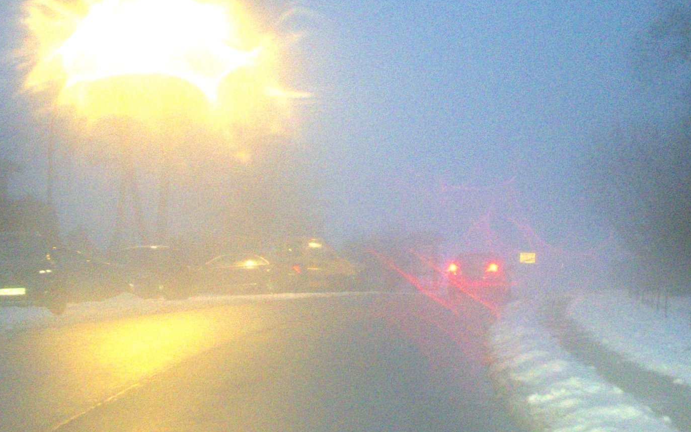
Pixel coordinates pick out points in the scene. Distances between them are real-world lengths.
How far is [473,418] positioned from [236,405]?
2.01 metres

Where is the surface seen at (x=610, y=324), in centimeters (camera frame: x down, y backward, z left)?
(158, -2554, -391)

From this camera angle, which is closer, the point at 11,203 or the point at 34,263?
the point at 34,263

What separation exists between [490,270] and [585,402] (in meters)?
40.7

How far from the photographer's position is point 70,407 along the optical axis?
14352 mm

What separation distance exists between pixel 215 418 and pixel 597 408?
2.93 m

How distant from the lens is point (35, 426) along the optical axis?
42.1ft

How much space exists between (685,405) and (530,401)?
1.29m

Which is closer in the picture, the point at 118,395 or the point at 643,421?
the point at 643,421

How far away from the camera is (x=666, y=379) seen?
16.0m

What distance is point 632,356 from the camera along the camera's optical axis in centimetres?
1975

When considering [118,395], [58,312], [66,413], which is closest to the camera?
[66,413]

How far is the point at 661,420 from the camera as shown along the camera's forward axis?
39.1ft

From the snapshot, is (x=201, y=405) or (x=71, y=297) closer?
(x=201, y=405)

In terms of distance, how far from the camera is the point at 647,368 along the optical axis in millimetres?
18164

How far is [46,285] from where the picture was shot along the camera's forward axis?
3155 cm

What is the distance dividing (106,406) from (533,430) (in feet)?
11.7

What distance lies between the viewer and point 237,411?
14015mm

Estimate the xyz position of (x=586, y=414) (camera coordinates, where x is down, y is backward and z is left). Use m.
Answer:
(1.47, -12.89, -1.79)

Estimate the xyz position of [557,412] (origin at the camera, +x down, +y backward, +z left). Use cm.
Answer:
(149, -1318, -162)

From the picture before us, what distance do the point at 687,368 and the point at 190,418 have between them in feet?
18.4

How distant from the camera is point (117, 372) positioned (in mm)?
17546

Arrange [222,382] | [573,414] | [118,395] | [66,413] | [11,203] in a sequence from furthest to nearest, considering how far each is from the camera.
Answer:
[11,203] → [222,382] → [118,395] → [66,413] → [573,414]
